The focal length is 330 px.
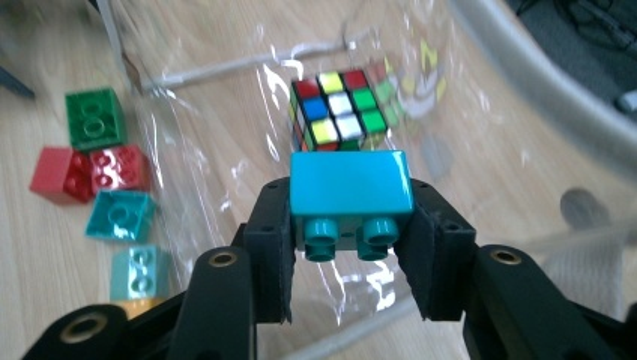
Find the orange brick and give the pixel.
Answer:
(141, 305)

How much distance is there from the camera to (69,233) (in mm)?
225

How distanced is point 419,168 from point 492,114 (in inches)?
4.20

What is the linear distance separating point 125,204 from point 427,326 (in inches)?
9.11

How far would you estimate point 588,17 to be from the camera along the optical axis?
4.890ft

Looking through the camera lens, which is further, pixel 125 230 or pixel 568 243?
pixel 568 243

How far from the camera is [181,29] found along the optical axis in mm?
303

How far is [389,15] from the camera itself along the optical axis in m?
0.35

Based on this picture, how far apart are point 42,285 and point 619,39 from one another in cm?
209.6

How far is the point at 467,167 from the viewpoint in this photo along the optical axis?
11.70 inches

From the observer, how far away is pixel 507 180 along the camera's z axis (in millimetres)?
299

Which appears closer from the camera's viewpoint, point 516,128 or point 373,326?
point 373,326

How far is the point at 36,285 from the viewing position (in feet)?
0.69

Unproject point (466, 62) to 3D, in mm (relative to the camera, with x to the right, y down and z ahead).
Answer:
(157, -125, 344)

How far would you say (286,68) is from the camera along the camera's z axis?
0.30 meters

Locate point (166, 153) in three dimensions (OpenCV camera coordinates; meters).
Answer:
(-0.119, -0.021, 0.256)

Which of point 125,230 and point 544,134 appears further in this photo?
point 544,134

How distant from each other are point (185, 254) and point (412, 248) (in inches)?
7.62
